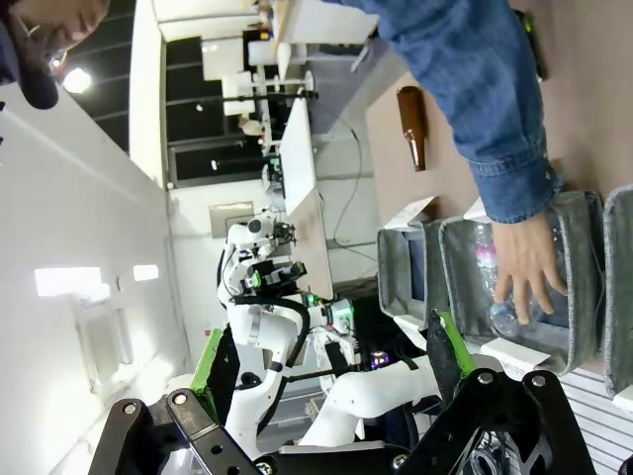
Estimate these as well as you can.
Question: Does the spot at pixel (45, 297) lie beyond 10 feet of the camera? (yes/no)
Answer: No.

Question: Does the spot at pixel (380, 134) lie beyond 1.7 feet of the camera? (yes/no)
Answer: Yes.

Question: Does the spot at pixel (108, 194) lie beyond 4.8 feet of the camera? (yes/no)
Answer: Yes.

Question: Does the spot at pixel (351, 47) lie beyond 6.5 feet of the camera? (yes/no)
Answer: Yes.

